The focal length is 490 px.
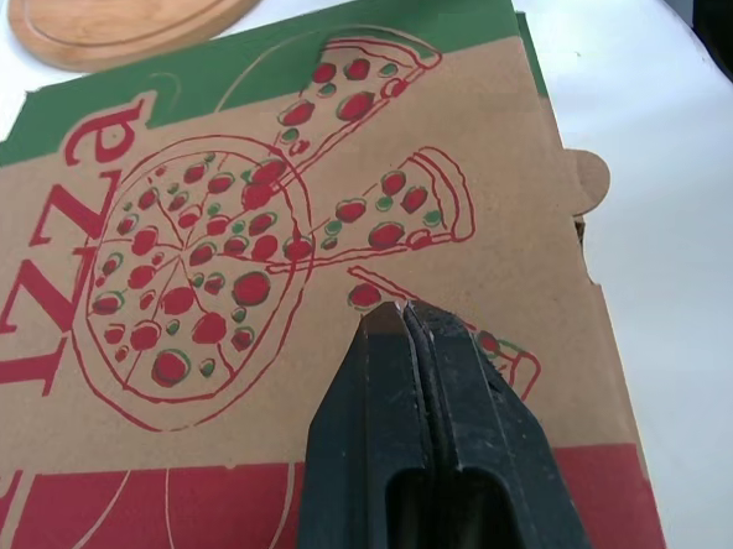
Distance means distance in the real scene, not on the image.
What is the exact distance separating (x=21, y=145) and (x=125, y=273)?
0.311ft

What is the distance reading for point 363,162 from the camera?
5.13 inches

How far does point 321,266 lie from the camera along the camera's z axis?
119mm

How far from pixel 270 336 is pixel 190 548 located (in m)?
0.05

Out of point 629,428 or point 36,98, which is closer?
point 629,428

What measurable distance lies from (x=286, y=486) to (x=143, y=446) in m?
0.04

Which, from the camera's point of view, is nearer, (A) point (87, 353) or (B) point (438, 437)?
(B) point (438, 437)

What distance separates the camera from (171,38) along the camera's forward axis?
0.28 m

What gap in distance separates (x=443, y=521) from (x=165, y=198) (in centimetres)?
12.7

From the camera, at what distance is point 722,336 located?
6.72 inches

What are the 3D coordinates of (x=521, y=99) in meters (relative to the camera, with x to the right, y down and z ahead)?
(0.039, -0.045, 0.123)

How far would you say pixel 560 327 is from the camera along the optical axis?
94mm

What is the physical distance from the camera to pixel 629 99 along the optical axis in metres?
0.23

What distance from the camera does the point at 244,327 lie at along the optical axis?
0.387 ft

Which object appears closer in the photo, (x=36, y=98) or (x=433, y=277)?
(x=433, y=277)

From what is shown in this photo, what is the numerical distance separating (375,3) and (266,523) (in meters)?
0.15

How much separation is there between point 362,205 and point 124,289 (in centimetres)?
7.3

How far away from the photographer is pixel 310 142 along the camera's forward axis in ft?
0.46

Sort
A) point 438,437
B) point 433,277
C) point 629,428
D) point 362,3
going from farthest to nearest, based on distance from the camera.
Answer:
1. point 362,3
2. point 433,277
3. point 629,428
4. point 438,437

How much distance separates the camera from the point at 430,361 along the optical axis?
0.07 metres

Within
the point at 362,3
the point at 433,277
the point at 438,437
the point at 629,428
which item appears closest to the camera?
the point at 438,437

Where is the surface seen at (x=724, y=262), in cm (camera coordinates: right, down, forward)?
(13.6, -0.4, 18.4)

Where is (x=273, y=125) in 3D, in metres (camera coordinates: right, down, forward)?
(-0.029, -0.046, 0.149)
